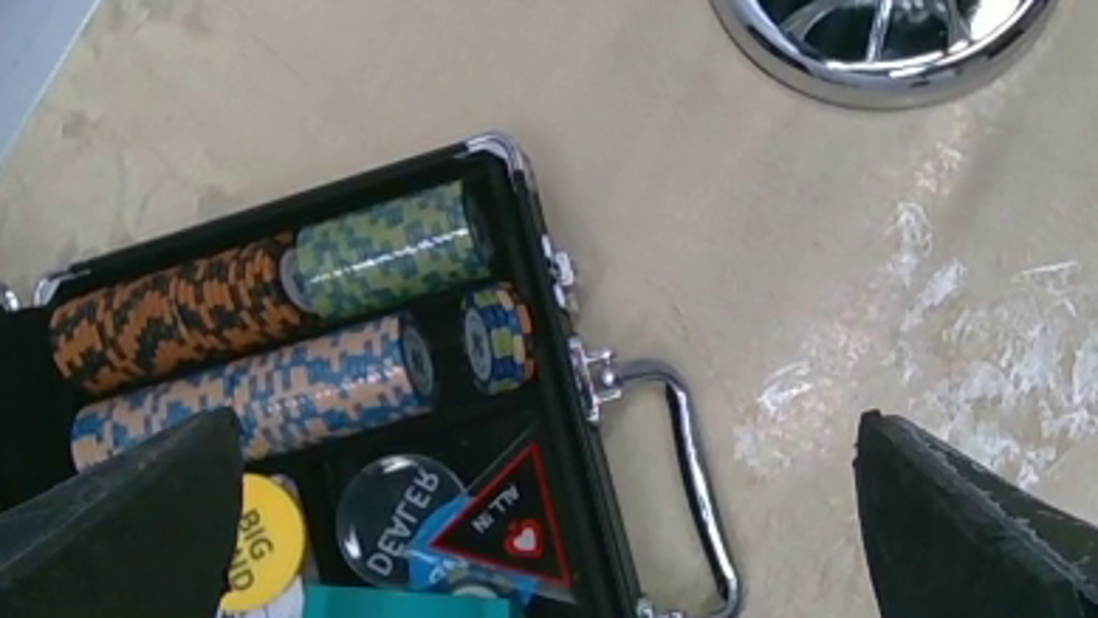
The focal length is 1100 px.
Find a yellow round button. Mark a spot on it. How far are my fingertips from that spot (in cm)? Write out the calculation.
Where the fingertips would meet: pixel (544, 439), depth ~ 14.8 cm
Yellow round button: pixel (269, 531), depth ~ 40.8 cm
Ahead = object depth - fingertip depth = 40.8 - 14.8 = 26.0 cm
Right of the fingertips ~ -11.7 cm
Down from the fingertips ~ 7.8 cm
Total distance = sqrt(ahead**2 + right**2 + down**2) = sqrt(26.0**2 + (-11.7)**2 + 7.8**2) = 29.6 cm
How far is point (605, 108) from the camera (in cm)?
45.4
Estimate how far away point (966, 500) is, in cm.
10.7
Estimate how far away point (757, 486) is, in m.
0.41
